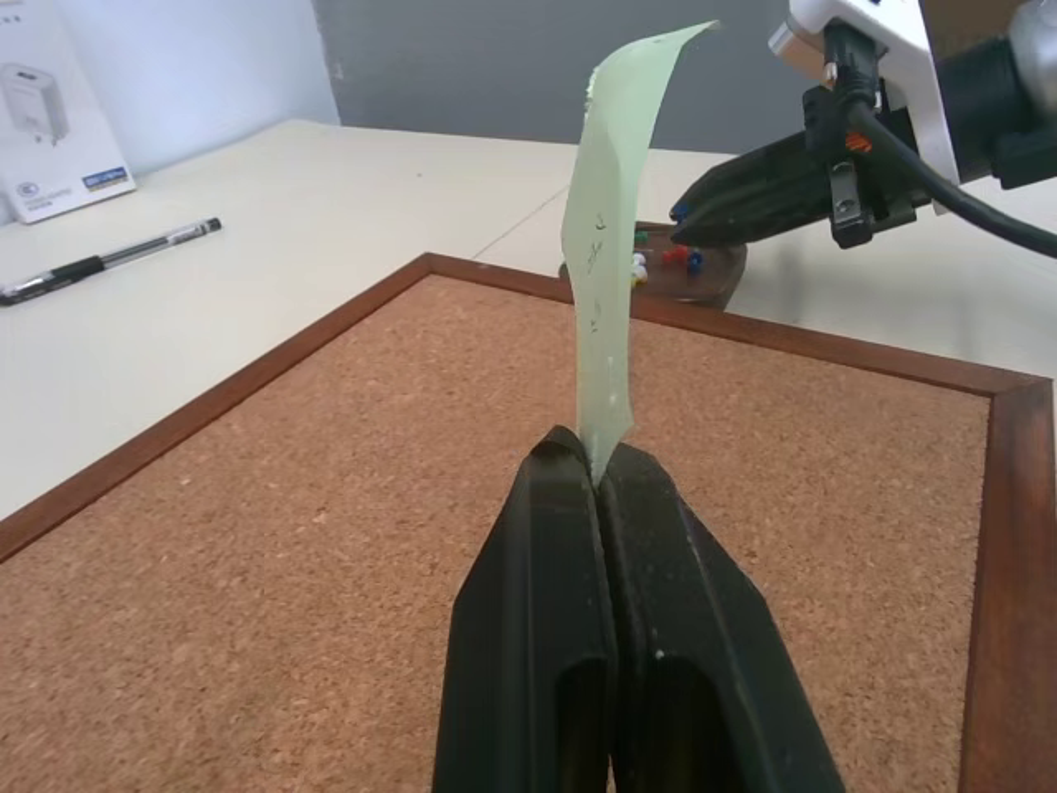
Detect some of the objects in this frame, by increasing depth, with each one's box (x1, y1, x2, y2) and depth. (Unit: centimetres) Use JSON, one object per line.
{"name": "cork board", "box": [0, 256, 1055, 791], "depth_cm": 18.7}
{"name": "colorful push pin", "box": [662, 246, 690, 268], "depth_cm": 34.2}
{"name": "black pen", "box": [0, 218, 221, 306], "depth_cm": 39.2}
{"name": "white box", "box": [0, 0, 135, 223], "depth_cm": 51.1}

